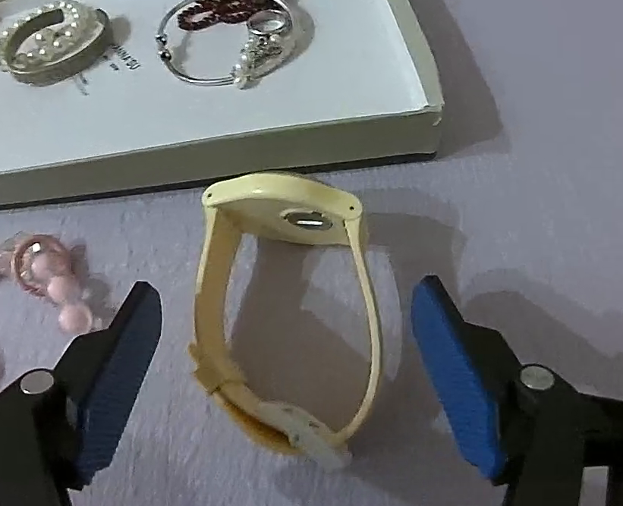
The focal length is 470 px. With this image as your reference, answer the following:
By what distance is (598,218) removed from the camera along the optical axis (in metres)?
0.154

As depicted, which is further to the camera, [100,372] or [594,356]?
[594,356]

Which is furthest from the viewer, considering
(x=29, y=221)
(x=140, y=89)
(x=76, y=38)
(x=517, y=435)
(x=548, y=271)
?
(x=76, y=38)

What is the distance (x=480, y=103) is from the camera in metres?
0.183

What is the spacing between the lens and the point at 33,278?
0.154m

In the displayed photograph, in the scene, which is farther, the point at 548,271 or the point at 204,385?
the point at 548,271

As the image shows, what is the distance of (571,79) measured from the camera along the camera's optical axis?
186 mm

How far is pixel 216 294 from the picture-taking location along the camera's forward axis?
0.136 metres

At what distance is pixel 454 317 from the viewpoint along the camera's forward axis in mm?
98

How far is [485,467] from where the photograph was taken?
71mm

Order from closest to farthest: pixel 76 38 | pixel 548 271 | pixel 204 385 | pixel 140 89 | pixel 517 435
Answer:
pixel 517 435 → pixel 204 385 → pixel 548 271 → pixel 140 89 → pixel 76 38

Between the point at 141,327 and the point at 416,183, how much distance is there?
0.110 m

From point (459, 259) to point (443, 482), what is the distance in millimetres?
73

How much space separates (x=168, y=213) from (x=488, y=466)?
0.140 meters

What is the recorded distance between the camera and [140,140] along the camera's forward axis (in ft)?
0.617

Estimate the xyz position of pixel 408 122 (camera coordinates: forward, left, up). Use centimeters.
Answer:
(14.9, -3.3, 4.3)

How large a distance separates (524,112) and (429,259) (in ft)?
0.275

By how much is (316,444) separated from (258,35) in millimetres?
184

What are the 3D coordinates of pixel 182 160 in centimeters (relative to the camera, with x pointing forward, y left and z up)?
(15.6, 4.5, 3.1)

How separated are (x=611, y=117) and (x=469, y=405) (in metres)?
0.165

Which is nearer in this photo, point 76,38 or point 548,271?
point 548,271

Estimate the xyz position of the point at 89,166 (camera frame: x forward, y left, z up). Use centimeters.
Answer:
(15.4, 8.0, 2.9)

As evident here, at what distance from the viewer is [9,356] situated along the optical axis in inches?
5.69
